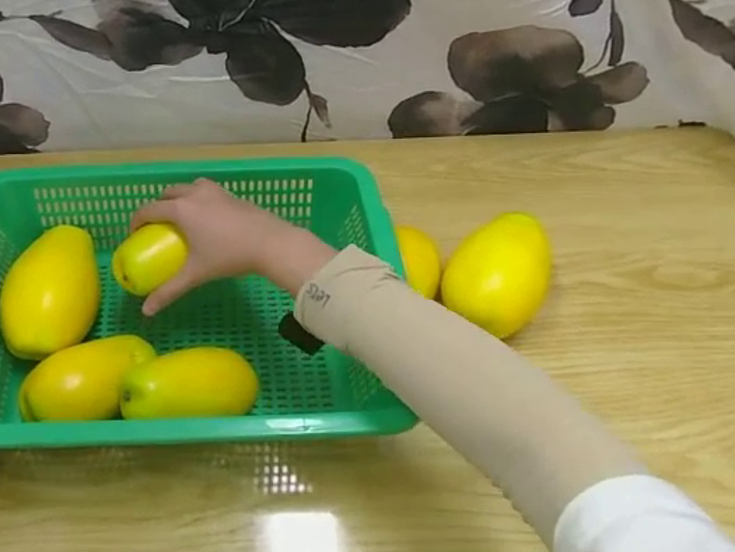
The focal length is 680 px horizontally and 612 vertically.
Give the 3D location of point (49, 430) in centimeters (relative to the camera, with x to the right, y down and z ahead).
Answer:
(-21.0, 11.7, 43.8)

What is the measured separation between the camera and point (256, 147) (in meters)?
0.747

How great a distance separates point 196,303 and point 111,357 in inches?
4.34

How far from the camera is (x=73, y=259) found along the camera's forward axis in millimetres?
547

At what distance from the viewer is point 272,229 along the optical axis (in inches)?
18.22

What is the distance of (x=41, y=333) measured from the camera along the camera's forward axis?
488mm

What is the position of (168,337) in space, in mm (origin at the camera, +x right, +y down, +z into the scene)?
(-169, 60, 575)

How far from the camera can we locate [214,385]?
491mm

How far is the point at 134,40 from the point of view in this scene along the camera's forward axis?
23.52 inches

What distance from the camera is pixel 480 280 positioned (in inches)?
23.49

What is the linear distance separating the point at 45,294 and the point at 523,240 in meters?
0.398

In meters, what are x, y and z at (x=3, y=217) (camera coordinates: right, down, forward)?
(-0.310, -0.052, 0.536)

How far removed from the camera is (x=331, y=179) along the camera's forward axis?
600mm

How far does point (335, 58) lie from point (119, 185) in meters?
0.257

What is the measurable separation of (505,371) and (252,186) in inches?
13.37

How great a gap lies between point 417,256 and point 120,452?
0.296m

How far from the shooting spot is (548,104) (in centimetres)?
77.0
